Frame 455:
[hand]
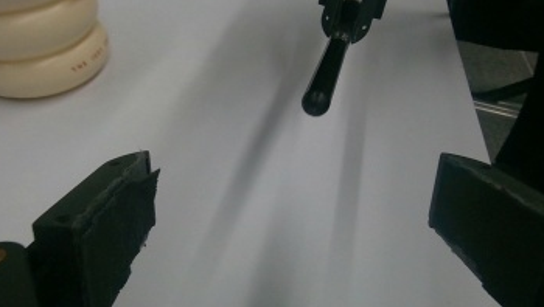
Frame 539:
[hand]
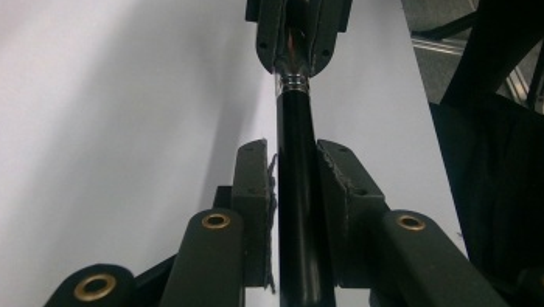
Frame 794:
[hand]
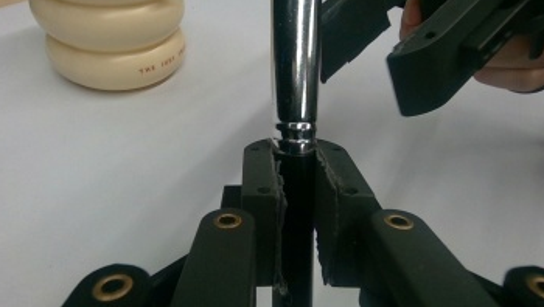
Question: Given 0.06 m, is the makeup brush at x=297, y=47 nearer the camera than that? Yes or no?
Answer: no

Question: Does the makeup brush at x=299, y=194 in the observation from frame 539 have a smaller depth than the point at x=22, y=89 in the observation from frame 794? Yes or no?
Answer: yes

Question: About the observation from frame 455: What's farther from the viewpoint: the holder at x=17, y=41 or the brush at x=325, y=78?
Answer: the holder

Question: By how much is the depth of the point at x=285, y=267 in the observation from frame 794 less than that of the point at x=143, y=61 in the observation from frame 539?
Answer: 0.124 m

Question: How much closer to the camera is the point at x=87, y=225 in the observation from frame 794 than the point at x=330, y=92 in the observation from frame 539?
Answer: 0.044 m

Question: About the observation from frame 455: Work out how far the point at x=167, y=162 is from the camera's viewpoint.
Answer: around 0.220 m

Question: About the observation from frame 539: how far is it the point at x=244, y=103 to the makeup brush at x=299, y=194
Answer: around 0.125 m

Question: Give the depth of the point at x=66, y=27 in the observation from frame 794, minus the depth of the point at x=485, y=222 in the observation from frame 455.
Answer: 0.129 m

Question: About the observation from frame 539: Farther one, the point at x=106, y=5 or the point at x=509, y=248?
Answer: the point at x=509, y=248

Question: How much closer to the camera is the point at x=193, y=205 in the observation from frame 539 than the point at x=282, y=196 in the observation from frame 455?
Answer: 0.048 m

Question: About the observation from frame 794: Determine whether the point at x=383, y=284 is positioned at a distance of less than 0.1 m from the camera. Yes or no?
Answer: yes

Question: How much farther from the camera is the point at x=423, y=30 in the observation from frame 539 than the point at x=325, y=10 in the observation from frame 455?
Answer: 1.269 m

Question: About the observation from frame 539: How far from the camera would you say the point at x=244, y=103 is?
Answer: around 0.205 m

